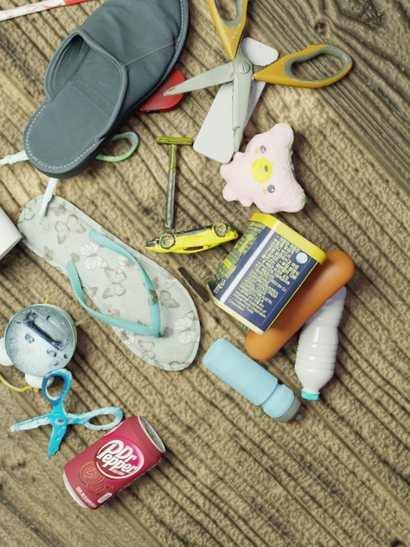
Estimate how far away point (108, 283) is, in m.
0.781
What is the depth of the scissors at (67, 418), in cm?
81.8
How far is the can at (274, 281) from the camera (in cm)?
75.8
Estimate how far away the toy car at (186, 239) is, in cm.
80.1
